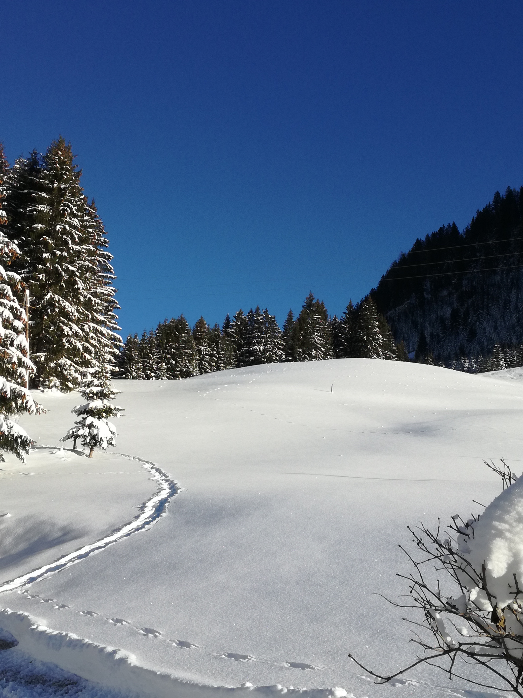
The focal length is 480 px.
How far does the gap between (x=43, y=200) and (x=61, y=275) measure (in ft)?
14.0

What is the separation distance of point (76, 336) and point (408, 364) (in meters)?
25.8

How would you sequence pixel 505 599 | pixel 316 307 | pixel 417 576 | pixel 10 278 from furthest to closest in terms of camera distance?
1. pixel 316 307
2. pixel 10 278
3. pixel 417 576
4. pixel 505 599

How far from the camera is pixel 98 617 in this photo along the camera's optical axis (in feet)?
14.6

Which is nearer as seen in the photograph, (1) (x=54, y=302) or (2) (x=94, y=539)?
(2) (x=94, y=539)

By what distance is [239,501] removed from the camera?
8172mm

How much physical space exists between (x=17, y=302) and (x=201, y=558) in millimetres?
8808

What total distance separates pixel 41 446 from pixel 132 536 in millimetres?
10884

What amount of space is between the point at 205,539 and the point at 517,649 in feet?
16.5

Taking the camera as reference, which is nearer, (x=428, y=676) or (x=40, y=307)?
(x=428, y=676)

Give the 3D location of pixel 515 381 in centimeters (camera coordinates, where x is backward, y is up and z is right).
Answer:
(-4788, -320, 2528)

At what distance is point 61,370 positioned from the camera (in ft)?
82.3

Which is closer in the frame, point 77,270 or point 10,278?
point 10,278

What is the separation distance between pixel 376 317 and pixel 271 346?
14822 mm

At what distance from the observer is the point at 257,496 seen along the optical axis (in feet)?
27.9

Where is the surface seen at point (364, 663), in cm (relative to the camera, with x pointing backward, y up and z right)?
(-348, -227, 74)

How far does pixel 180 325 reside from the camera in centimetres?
6097

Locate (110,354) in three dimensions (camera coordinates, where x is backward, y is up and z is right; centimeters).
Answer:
(-3450, -37, -1087)

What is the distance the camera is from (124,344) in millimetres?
34094

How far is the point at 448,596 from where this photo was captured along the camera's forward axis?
430cm

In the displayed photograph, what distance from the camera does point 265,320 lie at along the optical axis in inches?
2339

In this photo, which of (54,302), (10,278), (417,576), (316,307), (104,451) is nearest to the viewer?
(417,576)

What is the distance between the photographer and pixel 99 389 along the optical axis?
14.6 metres
